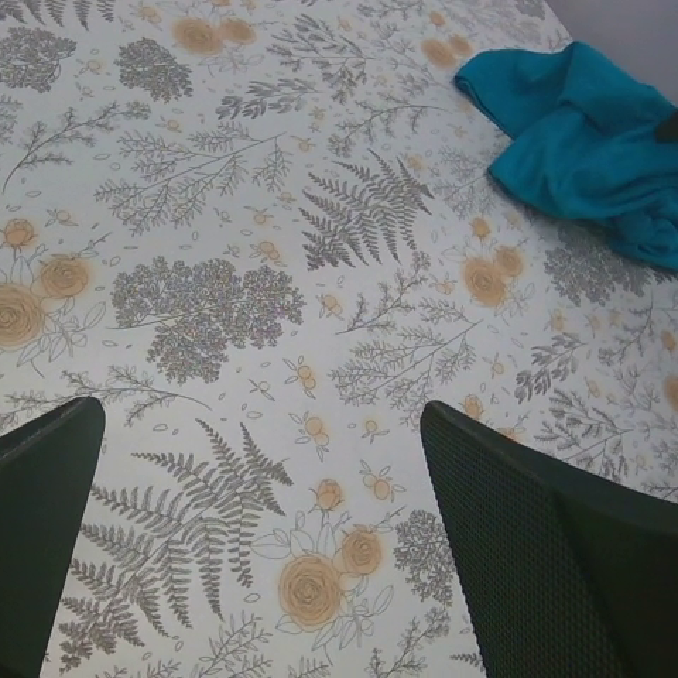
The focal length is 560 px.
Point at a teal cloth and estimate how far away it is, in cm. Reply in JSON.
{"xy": [582, 158], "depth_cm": 47.6}
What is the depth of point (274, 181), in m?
0.425
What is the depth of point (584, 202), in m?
0.481
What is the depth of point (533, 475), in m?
0.090
